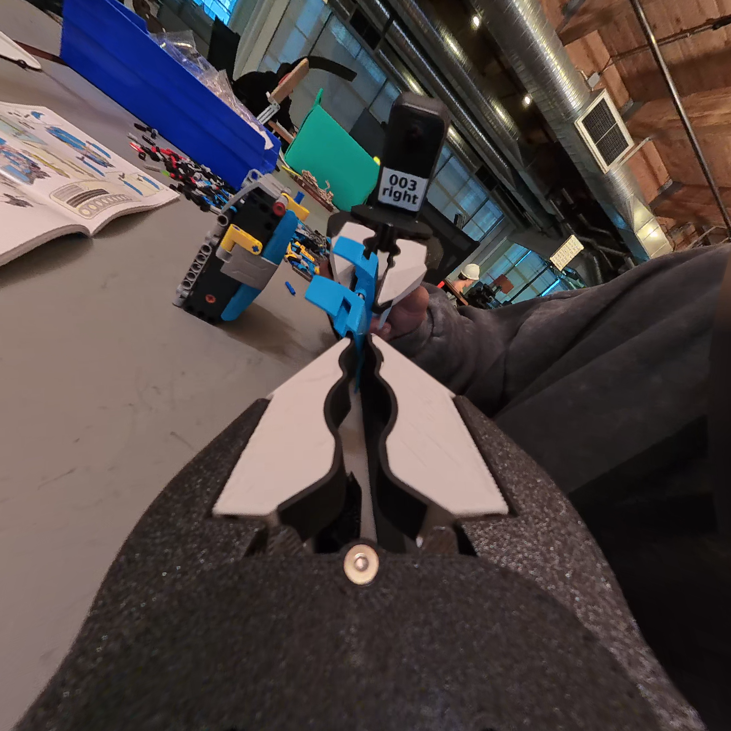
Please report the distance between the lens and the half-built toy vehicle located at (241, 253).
approximately 0.213 m
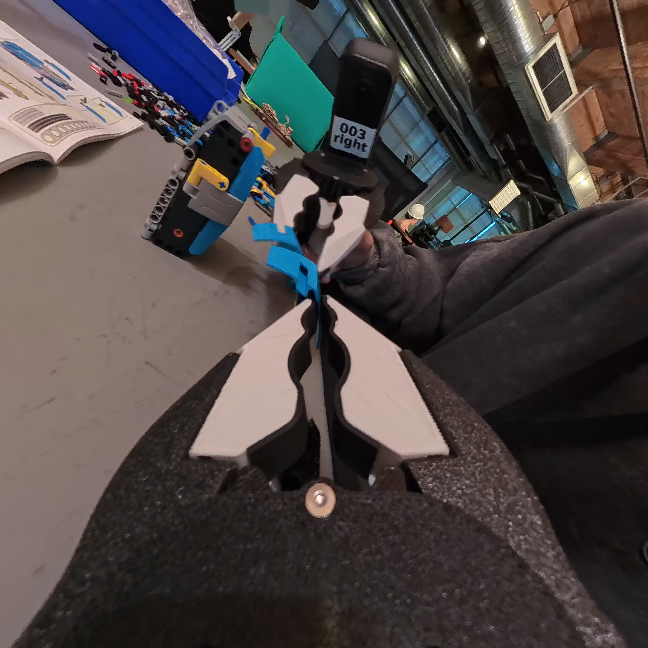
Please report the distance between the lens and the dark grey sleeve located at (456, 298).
approximately 0.368 m
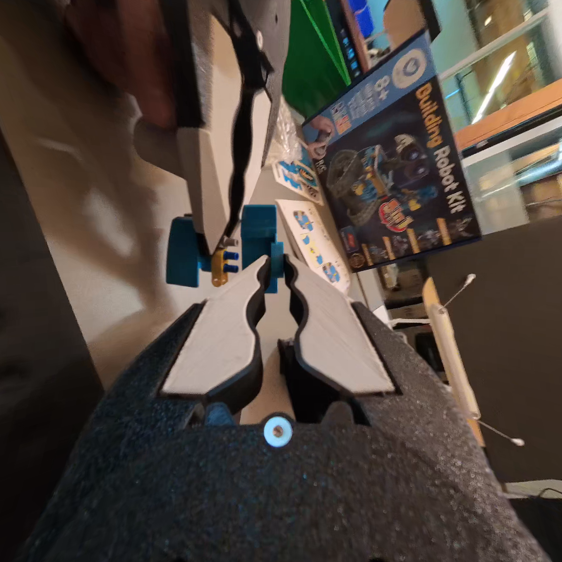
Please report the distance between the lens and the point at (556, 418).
approximately 0.412 m
